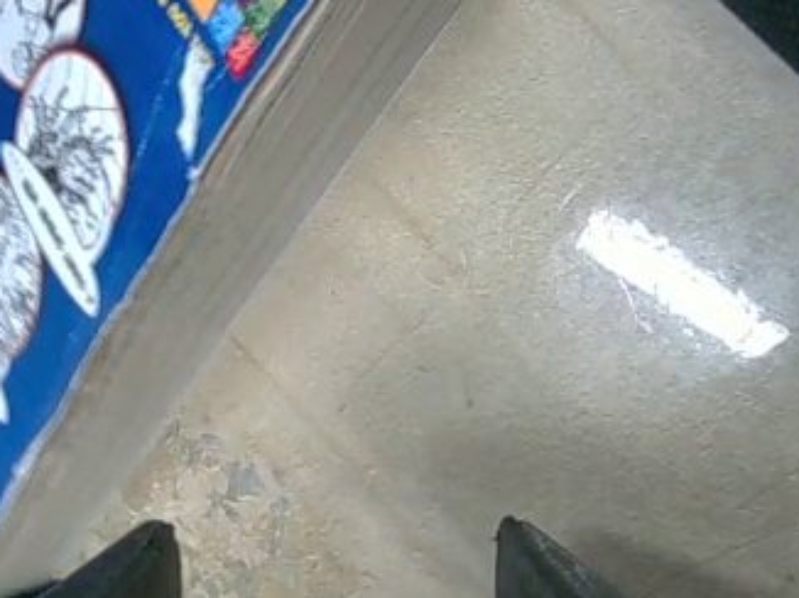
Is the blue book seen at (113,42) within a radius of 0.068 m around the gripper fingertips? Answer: No.
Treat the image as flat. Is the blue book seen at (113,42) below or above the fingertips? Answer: Above.
